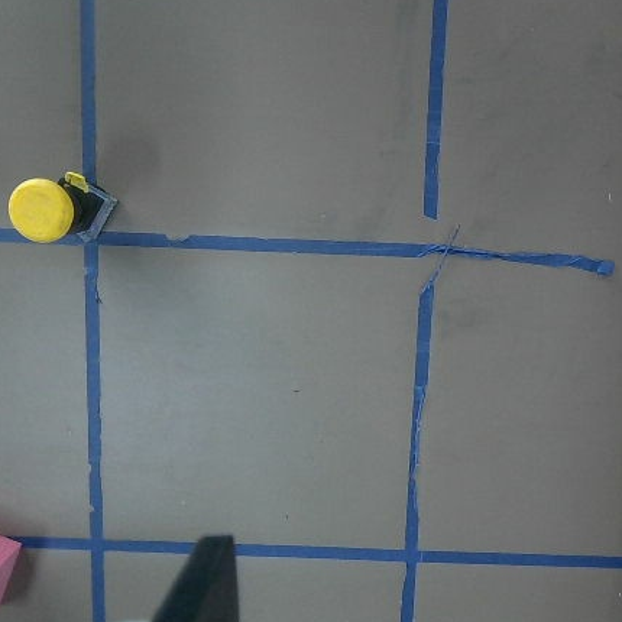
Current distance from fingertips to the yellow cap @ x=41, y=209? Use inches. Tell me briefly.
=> About 13.5 in from the yellow cap @ x=41, y=209.
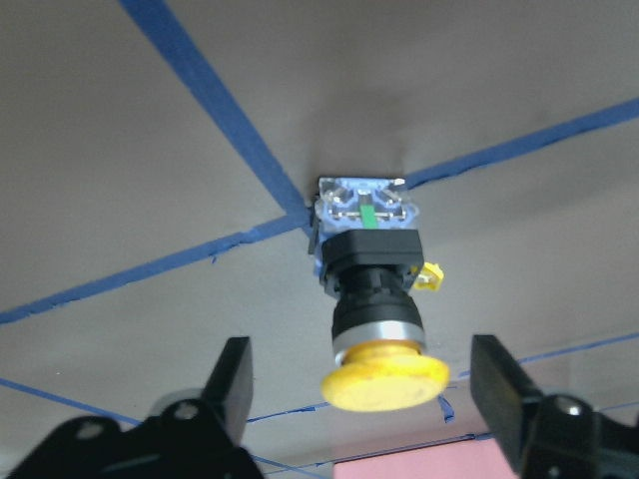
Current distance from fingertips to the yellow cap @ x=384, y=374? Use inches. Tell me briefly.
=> About 1.2 in from the yellow cap @ x=384, y=374.
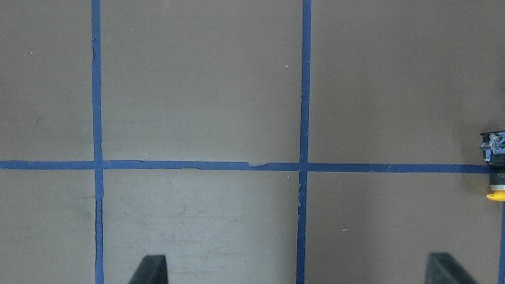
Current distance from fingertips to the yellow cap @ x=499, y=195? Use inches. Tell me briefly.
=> About 16.1 in from the yellow cap @ x=499, y=195.
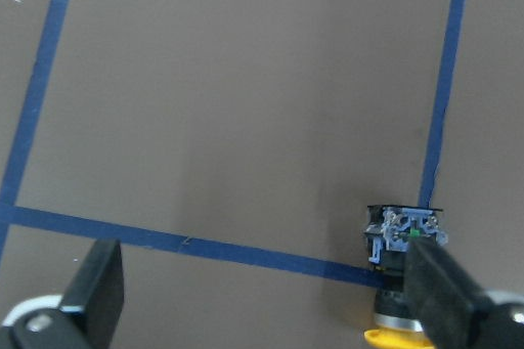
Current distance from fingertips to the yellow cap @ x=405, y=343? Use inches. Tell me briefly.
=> About 5.8 in from the yellow cap @ x=405, y=343.
